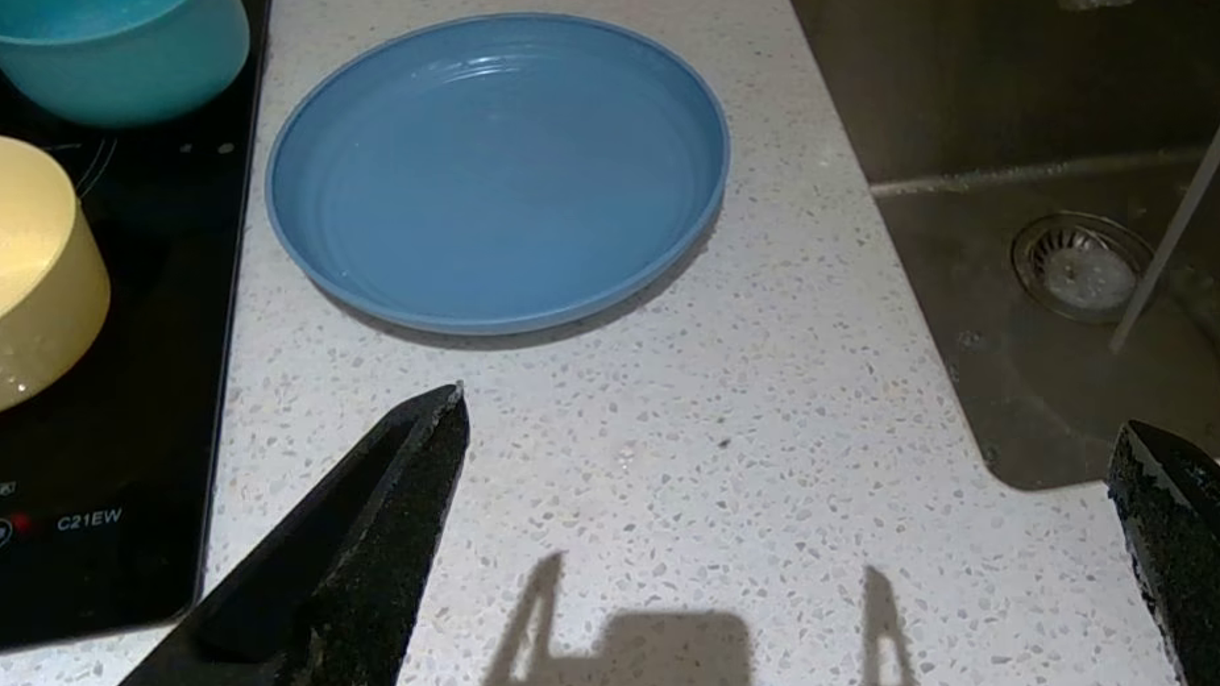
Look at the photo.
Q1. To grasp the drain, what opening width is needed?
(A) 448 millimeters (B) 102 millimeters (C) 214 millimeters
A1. B

